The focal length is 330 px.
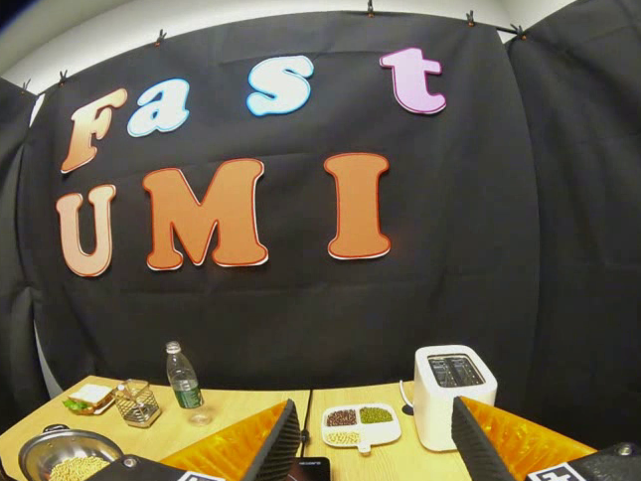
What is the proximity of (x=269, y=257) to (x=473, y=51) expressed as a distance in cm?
95.7

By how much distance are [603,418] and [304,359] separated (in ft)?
2.593

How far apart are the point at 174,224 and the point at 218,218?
124 mm

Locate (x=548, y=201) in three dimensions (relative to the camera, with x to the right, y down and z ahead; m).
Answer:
(0.620, -0.139, 0.713)

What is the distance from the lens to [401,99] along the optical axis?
76.8cm

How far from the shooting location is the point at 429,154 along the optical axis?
0.762 m

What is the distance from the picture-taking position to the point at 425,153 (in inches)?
30.02

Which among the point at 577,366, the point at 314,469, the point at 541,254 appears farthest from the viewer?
the point at 541,254

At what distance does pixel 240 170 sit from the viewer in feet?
2.507

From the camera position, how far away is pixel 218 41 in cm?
79.3

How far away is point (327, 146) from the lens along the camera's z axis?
0.774 m

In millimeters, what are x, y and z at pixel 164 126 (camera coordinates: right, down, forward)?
(-453, -369, 777)

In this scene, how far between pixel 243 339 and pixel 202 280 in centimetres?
19.8

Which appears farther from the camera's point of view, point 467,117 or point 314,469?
point 467,117

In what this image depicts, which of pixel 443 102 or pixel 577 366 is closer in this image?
pixel 577 366

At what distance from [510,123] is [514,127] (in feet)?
0.058

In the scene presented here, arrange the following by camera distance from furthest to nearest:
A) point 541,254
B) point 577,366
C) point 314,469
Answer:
point 541,254
point 577,366
point 314,469

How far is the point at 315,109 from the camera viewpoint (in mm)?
777

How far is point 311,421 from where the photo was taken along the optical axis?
21.46 inches

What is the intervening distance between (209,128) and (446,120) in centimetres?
63.5

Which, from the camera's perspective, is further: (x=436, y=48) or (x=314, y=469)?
(x=436, y=48)

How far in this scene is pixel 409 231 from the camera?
0.760 metres

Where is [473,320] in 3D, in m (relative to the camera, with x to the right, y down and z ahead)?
(0.397, 0.236, 0.739)
